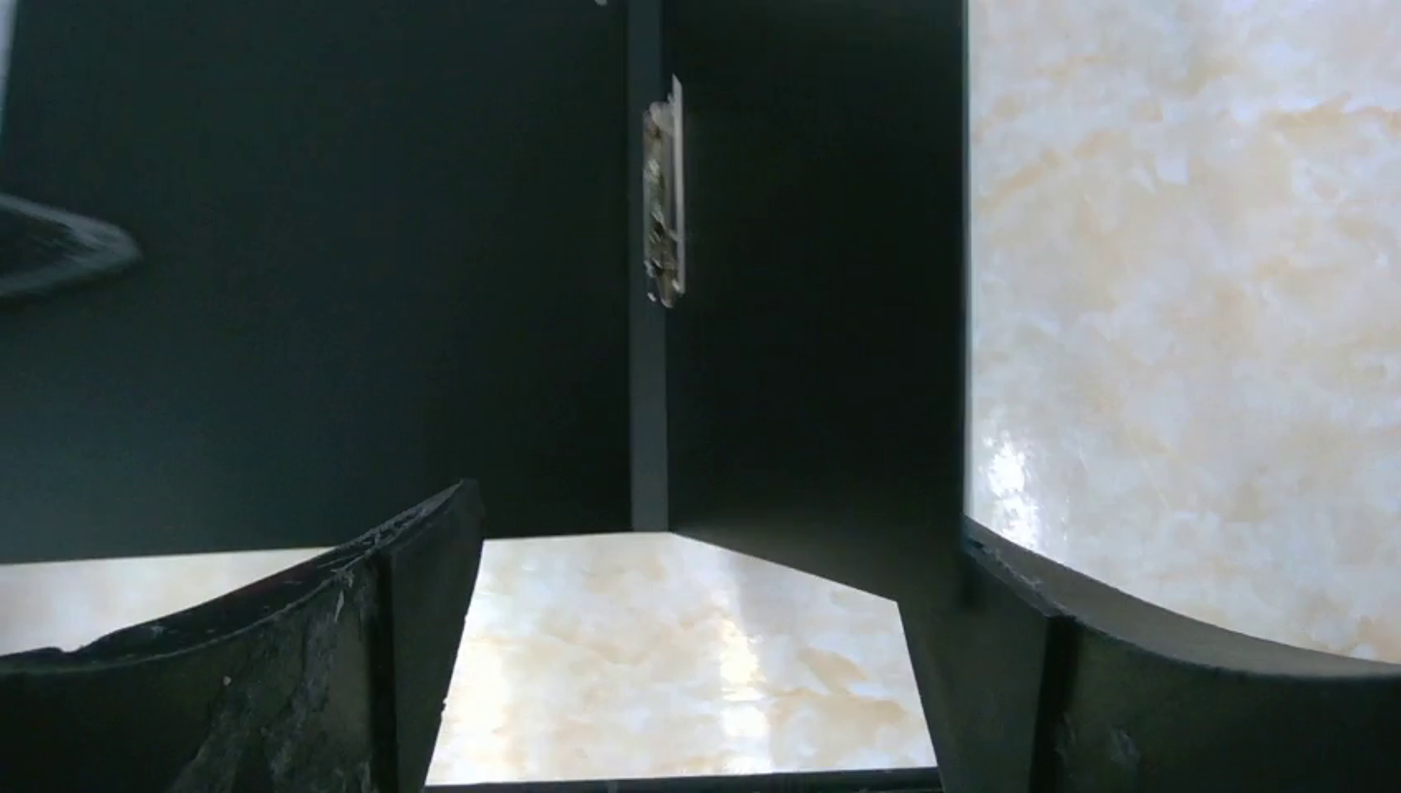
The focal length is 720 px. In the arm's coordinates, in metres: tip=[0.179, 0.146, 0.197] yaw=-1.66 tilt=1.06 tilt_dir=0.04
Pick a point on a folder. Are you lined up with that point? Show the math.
Folder: pixel (299, 248)
Going straight down, the gripper lands at: (777, 515)
Gap right in the picture ≈ -0.176 m
Gap up in the picture ≈ 0.102 m
Picture right, in the arm's axes = (cos(yaw), sin(yaw)) = (cos(-1.66), sin(-1.66)) = (-0.089, -0.996)
Picture up, in the arm's axes = (-sin(yaw), cos(yaw)) = (0.996, -0.089)
Move = gap right × picture right + gap up × picture up = -0.176 × (-0.089, -0.996) + 0.102 × (0.996, -0.089) = (0.117, 0.166) m
Goal = tip + move = (0.179, 0.146) + (0.117, 0.166) = (0.296, 0.312) m
Length of the move = √(0.117² + 0.166²) = 0.203 m
Lined up (within 0.02 m)? 0.203 ≥ 0.02, so no
